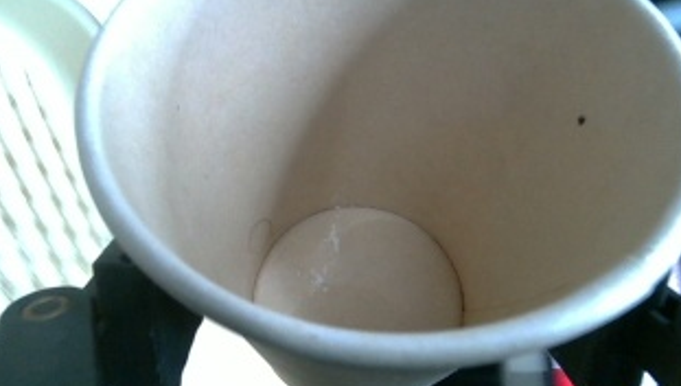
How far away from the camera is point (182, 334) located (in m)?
0.080

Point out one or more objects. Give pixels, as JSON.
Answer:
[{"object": "paper cup", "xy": [399, 148]}]

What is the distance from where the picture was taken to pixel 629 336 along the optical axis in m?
0.075

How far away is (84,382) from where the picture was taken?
5.2 centimetres

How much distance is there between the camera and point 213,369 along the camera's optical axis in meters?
0.399

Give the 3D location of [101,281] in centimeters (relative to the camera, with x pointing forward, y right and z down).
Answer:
(6.8, -3.5, 1.3)

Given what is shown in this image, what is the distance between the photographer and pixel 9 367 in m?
0.053

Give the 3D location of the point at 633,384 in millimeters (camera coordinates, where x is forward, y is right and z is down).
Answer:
(78, 46, 30)

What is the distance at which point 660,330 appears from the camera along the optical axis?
0.071 m

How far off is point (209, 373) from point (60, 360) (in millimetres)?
370

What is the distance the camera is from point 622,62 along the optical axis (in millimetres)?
72

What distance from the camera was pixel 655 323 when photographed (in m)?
0.072
